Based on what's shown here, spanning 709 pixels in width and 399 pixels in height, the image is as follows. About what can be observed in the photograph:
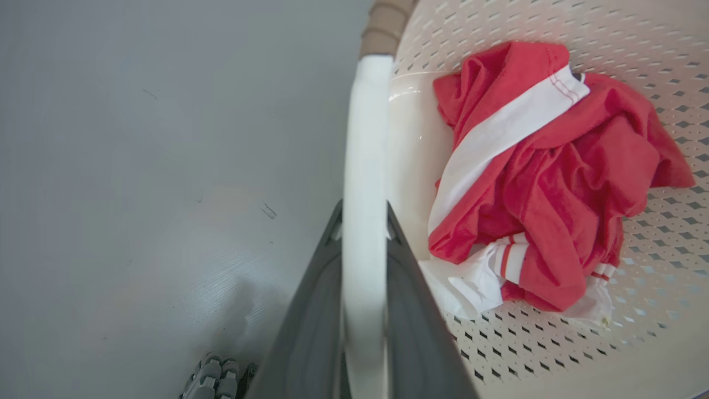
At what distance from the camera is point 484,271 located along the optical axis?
0.578ft

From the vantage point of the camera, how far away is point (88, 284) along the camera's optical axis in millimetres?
310

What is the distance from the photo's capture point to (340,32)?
0.361 metres

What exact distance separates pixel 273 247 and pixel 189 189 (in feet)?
0.423

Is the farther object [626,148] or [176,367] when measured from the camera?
[176,367]

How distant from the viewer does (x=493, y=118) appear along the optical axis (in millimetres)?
158

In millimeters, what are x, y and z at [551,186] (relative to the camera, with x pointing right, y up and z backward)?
(120, 3, -162)

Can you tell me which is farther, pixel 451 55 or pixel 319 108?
pixel 319 108

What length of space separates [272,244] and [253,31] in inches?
10.87

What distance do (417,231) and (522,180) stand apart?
7.8 centimetres

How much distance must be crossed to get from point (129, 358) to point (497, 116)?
50.9 cm

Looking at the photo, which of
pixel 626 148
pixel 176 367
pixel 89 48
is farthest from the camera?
pixel 176 367

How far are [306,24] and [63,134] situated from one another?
1.035ft

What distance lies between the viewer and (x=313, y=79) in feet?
1.169

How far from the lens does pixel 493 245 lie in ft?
0.574

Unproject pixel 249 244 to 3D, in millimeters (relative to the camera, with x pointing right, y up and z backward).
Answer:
(-139, -71, -361)

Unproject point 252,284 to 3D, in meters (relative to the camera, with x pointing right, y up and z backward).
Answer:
(-0.140, -0.130, -0.372)

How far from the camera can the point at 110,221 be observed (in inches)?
12.14

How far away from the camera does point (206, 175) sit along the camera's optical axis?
1.098ft

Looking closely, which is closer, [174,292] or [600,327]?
[600,327]

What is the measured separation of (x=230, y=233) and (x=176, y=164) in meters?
0.107

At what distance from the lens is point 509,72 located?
0.501ft

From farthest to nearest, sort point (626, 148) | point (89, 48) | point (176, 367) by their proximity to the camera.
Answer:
point (176, 367), point (89, 48), point (626, 148)
